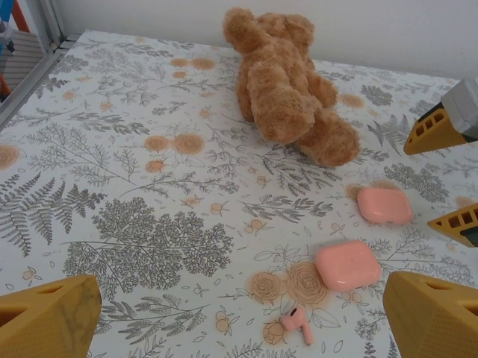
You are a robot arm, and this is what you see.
Query: How wide is the pink case at (347, 265), so I know how far to open the claw (centimetres)?
Result: Close to 4.2 centimeters.
Query: What's the range from the camera to the pink case at (347, 265) (centimetres)?
Result: About 27.8 centimeters.
